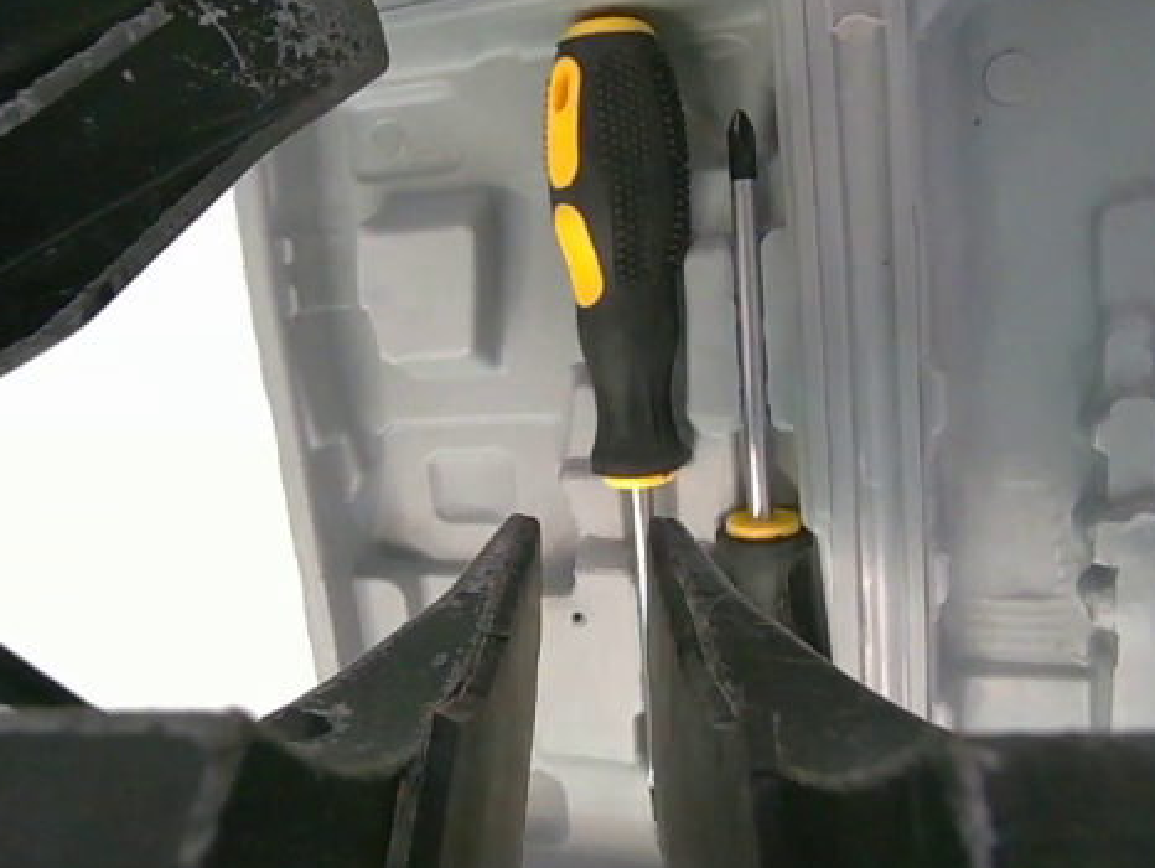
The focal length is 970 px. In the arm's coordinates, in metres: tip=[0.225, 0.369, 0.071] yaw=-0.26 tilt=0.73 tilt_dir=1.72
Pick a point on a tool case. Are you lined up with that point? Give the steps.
Tool case: pixel (1076, 189)
Where the gripper would land, going straight down: (654, 471)
Gap right in the image ≈ 0.069 m
Gap up in the image ≈ 0.051 m
Image right, in the arm's axes = (cos(yaw), sin(yaw)) = (cos(-0.26), sin(-0.26)) = (0.966, -0.257)
Image up, in the arm's axes = (-sin(yaw), cos(yaw)) = (0.257, 0.966)
Move = gap right × image right + gap up × image up = 0.069 × (0.966, -0.257) + 0.051 × (0.257, 0.966) = (0.080, 0.032) m
Target = tip + move = (0.225, 0.369) + (0.080, 0.032) = (0.305, 0.401) m
Length of the move = √(0.080² + 0.032²) = 0.086 m
Lined up (within 0.02 m)? 0.086 ≥ 0.02, so no
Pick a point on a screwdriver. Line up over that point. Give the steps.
Screwdriver: pixel (769, 559)
Where the gripper would land, going straight down: (654, 471)
Gap right in the image ≈ 0.022 m
Gap up in the image ≈ -0.016 m
Image right, in the arm's axes = (cos(yaw), sin(yaw)) = (cos(-0.26), sin(-0.26)) = (0.966, -0.257)
Image up, in the arm's axes = (-sin(yaw), cos(yaw)) = (0.257, 0.966)
Move = gap right × image right + gap up × image up = 0.022 × (0.966, -0.257) + (-0.016) × (0.257, 0.966) = (0.017, -0.021) m
Target = tip + move = (0.225, 0.369) + (0.017, -0.021) = (0.242, 0.348) m
Length of the move = √(0.017² + (-0.021)²) = 0.027 m
Already lined up (within 0.02 m)? 0.027 ≥ 0.02, so no
